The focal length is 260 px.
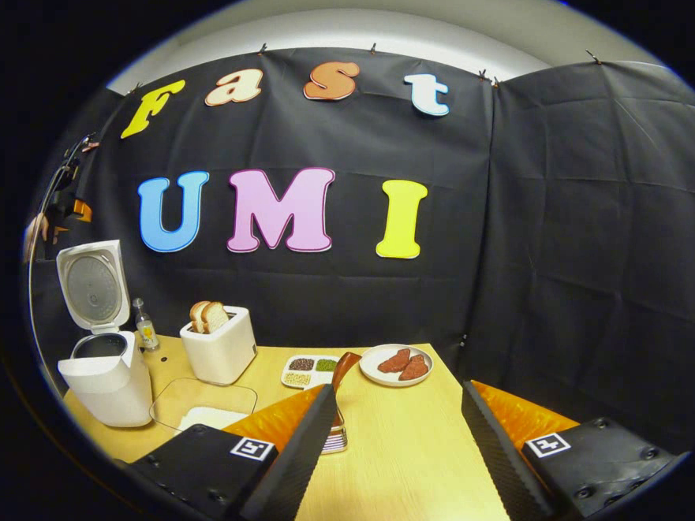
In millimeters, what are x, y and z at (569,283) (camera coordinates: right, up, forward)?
(649, -67, 536)

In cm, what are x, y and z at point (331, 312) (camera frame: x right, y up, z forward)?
(-5.8, -20.2, 86.3)

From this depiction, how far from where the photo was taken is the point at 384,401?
47.8 centimetres

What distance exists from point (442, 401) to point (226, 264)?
0.788m

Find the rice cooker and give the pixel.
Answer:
[104,379]

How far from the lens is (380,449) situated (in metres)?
0.329

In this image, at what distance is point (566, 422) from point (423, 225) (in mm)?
866

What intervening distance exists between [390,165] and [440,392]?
2.679 ft

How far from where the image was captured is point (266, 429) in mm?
83

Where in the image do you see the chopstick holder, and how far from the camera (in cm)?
[335,440], 32.3 cm

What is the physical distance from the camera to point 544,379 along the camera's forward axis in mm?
549

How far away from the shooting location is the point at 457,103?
83.5cm

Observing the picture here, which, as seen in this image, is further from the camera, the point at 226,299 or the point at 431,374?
the point at 226,299

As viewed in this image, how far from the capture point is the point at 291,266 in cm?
83.0

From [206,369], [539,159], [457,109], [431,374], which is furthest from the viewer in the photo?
[457,109]

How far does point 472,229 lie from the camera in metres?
0.899

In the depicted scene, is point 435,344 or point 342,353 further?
point 435,344

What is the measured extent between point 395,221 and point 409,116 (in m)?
0.492

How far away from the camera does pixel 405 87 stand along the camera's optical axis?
80.1cm
